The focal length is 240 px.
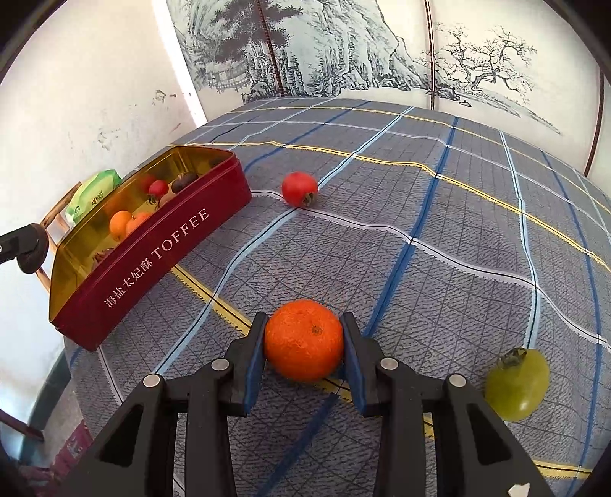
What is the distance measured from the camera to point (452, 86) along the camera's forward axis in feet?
1.258

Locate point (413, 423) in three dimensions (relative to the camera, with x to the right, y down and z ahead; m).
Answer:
(0.030, 0.045, 0.048)

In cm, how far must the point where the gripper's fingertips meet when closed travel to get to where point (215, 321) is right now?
5.9

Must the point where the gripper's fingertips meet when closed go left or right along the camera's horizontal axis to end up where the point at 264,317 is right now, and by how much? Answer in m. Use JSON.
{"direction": "left", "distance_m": 0.021}

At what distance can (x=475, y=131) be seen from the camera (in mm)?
293

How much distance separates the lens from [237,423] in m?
0.097

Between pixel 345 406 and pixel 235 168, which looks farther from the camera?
pixel 235 168

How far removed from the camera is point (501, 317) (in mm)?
103

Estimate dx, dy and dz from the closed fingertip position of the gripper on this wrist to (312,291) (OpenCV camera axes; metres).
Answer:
(0.004, -0.017, 0.014)

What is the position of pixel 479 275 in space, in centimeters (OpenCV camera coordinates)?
(11.9, 1.1, 12.7)

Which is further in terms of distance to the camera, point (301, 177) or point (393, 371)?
point (301, 177)

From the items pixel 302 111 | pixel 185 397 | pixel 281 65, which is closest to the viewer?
pixel 185 397

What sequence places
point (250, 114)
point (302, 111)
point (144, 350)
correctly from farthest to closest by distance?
point (250, 114) → point (302, 111) → point (144, 350)

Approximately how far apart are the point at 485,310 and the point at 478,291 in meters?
0.014

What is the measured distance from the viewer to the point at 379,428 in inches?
3.37

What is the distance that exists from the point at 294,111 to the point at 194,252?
0.415 m

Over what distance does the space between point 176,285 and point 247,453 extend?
0.440 ft

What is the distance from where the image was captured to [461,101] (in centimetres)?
39.7

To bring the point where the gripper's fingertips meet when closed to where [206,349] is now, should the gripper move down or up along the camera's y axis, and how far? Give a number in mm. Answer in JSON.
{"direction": "down", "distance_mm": 19}

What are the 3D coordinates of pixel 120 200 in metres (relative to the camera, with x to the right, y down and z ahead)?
(-0.257, -0.083, 0.249)

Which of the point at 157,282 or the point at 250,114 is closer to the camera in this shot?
the point at 157,282

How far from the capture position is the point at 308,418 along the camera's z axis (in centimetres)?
9.5

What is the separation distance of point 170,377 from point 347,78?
2.480ft

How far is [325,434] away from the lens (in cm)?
8.9

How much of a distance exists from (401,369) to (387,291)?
2.60 inches

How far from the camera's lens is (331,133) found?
0.315 m

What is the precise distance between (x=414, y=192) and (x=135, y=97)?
1.171m
